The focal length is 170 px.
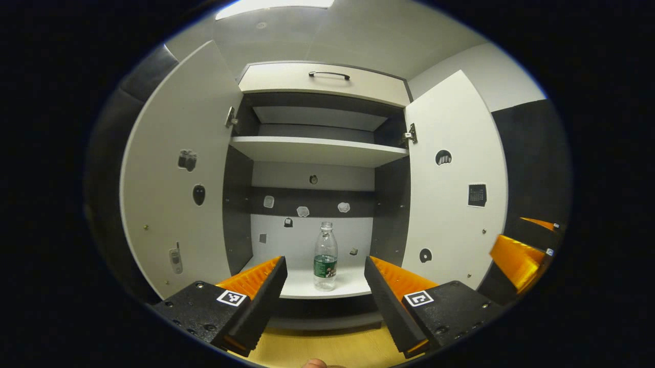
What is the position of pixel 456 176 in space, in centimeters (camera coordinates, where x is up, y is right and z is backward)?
(2.3, 23.3, -22.7)

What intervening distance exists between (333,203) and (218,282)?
0.474 metres

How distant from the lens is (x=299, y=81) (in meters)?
0.338

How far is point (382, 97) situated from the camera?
0.359m

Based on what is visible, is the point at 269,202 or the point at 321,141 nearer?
the point at 321,141

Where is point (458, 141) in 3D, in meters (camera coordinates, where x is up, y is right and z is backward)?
(0.095, 0.240, -0.217)

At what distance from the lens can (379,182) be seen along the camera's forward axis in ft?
1.885

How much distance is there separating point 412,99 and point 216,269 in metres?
0.691

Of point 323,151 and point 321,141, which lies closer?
point 321,141

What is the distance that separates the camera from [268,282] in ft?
0.305

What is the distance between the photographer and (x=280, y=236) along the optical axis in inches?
22.63

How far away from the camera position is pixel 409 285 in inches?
3.25

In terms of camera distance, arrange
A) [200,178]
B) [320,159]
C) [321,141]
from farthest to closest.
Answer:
[320,159], [321,141], [200,178]

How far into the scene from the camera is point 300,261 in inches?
22.39

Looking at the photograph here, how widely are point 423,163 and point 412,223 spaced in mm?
165

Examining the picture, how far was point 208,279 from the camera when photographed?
0.647 feet

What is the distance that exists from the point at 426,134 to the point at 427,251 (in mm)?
297

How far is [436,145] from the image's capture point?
27.9 cm

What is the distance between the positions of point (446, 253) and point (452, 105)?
12.86 inches

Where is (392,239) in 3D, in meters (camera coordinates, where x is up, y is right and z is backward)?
(-0.182, 0.199, -0.449)

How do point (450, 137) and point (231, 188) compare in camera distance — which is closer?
point (450, 137)

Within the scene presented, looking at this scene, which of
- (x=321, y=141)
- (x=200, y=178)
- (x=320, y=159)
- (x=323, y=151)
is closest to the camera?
(x=200, y=178)

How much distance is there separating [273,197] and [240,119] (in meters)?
0.333
